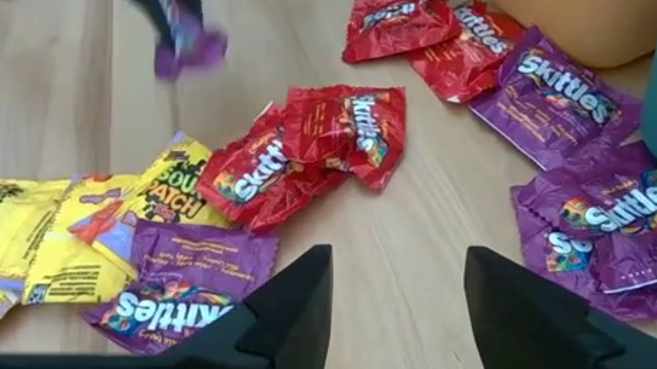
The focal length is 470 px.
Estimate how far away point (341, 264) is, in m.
0.227
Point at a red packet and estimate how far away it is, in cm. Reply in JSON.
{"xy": [402, 22], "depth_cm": 30.6}
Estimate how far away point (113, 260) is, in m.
0.227
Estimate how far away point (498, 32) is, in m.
0.296
